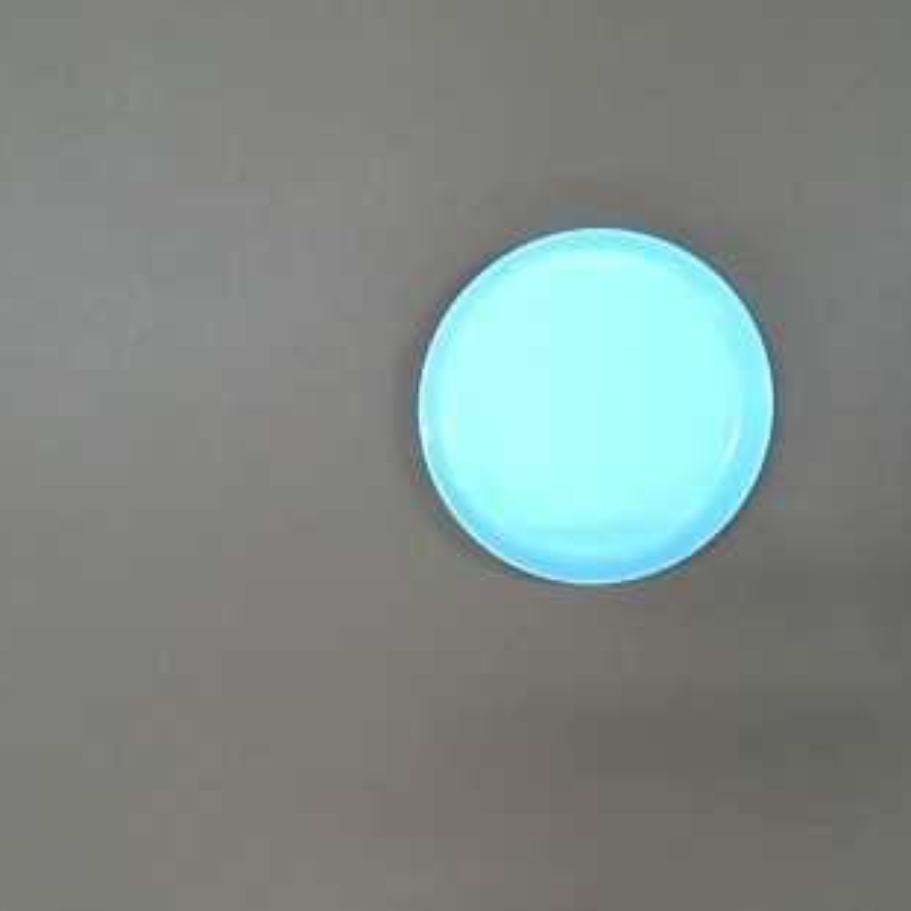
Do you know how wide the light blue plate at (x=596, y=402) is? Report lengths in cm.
18.6
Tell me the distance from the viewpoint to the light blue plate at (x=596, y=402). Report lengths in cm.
61.1
